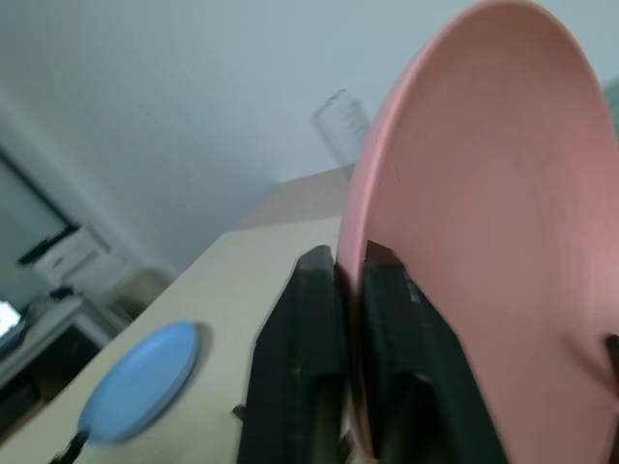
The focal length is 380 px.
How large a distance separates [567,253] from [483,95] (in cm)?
9.8

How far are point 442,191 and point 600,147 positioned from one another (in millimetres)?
106

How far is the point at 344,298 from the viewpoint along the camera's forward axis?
7.5 cm

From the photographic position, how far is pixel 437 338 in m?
0.064

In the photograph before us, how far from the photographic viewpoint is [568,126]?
0.550ft

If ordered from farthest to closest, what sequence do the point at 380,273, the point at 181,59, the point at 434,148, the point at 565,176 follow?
the point at 181,59 > the point at 565,176 > the point at 434,148 > the point at 380,273

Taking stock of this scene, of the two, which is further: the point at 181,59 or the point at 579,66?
the point at 181,59

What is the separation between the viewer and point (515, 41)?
129 mm

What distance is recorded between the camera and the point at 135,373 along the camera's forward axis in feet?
1.916

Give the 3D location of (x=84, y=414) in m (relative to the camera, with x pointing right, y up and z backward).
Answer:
(-0.312, -0.259, -0.534)

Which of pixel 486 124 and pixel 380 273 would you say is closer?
pixel 380 273

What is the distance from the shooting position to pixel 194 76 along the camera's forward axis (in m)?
0.891

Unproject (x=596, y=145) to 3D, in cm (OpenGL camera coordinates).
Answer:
(13.4, 4.0, -17.4)

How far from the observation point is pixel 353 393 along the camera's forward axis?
0.071m

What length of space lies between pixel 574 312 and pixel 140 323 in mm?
764

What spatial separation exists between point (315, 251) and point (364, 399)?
31 mm

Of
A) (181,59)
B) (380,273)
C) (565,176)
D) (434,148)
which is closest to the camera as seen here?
(380,273)

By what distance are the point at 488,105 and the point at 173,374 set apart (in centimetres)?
51.3

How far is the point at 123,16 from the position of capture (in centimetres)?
87.7

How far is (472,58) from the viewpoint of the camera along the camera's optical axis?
0.120 m

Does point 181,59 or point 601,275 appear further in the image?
point 181,59

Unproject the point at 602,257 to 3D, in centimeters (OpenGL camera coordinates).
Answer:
(14.5, -1.3, -18.4)

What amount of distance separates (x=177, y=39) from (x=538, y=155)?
87.3cm
